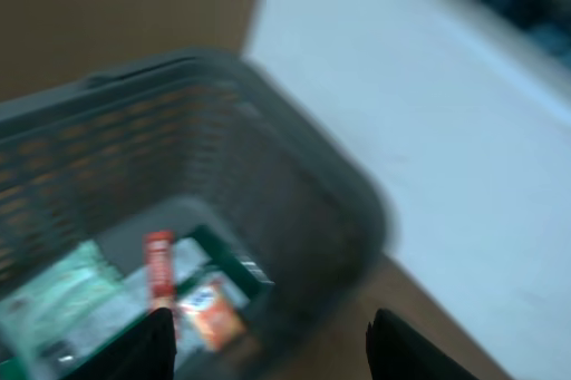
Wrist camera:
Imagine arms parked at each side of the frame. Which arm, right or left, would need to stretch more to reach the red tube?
right
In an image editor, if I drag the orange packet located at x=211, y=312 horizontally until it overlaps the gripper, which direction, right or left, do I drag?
right
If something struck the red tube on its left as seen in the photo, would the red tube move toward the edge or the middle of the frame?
the middle
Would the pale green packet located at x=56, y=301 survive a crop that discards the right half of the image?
yes
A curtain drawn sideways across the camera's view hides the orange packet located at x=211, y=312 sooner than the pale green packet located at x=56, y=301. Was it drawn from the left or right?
right
